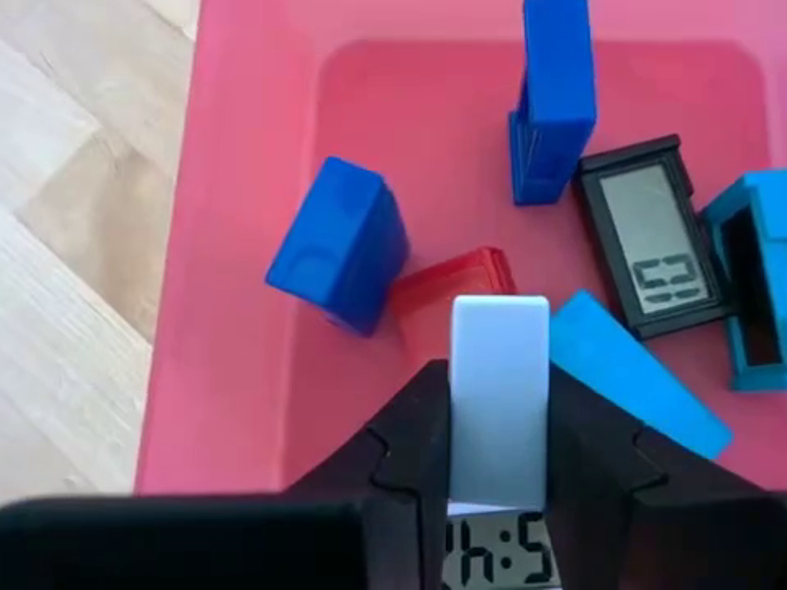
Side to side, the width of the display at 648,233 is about 3.3 centimetres.
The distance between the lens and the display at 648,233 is 16.9 centimetres.
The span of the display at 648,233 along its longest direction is 6.0 centimetres.
